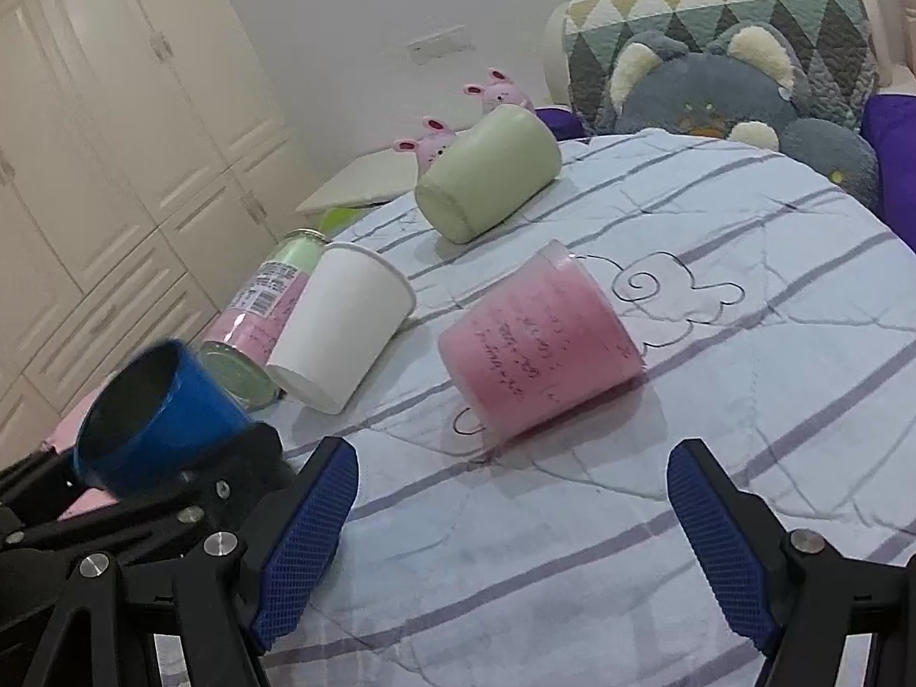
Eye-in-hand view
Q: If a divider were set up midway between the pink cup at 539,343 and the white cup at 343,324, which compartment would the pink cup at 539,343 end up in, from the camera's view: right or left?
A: right
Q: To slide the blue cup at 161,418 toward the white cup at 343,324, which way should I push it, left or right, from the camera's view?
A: right
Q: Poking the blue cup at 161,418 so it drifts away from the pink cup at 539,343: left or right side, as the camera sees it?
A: right
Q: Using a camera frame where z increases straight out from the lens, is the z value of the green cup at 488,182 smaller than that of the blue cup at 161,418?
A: no
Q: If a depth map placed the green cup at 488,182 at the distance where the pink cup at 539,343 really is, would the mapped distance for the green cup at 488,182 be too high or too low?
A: too low
